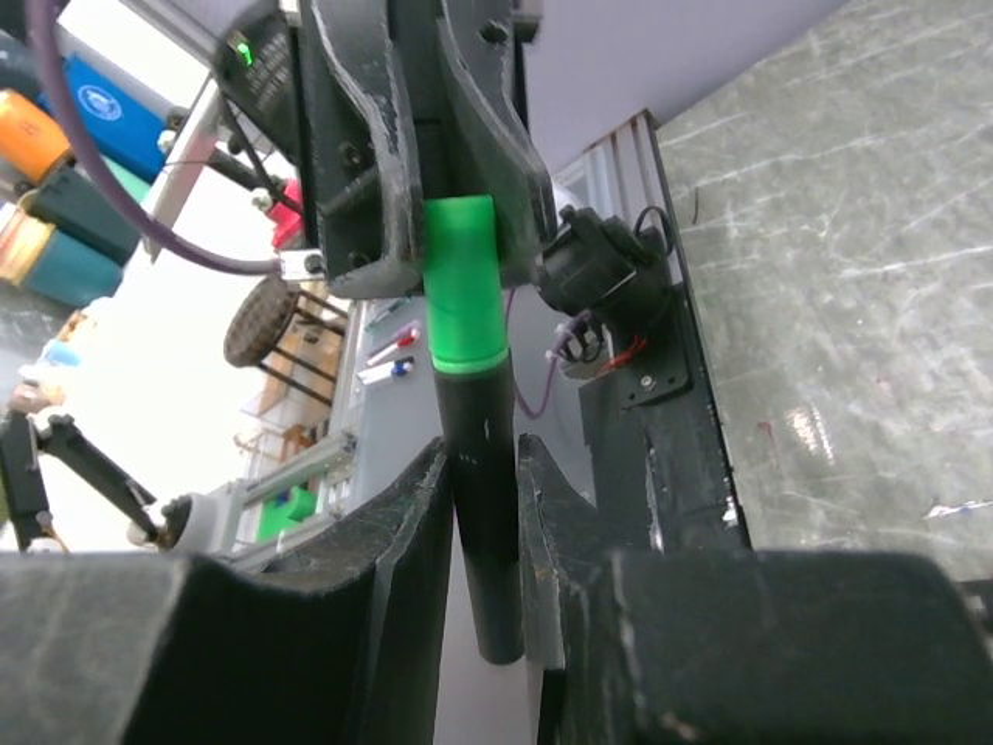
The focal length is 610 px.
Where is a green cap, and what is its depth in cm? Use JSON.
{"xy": [463, 287], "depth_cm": 10.8}
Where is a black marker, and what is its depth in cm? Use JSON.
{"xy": [478, 528], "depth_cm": 12.7}
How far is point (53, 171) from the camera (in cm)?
221.6
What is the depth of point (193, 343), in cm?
235.8
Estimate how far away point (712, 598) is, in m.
0.033
